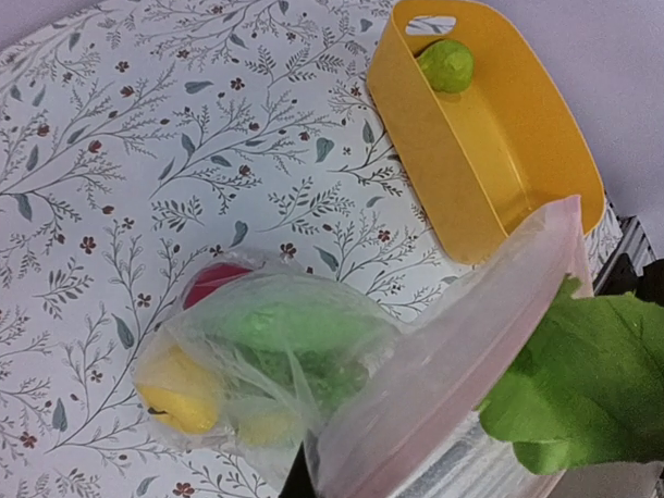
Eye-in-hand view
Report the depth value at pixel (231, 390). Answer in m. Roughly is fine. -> 0.24 meters
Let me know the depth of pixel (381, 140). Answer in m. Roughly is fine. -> 0.42 meters
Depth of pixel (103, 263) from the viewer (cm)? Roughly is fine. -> 30 centimeters
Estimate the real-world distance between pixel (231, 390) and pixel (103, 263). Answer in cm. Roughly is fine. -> 18 centimeters
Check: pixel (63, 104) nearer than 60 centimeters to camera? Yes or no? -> yes
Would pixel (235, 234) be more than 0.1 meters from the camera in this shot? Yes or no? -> yes
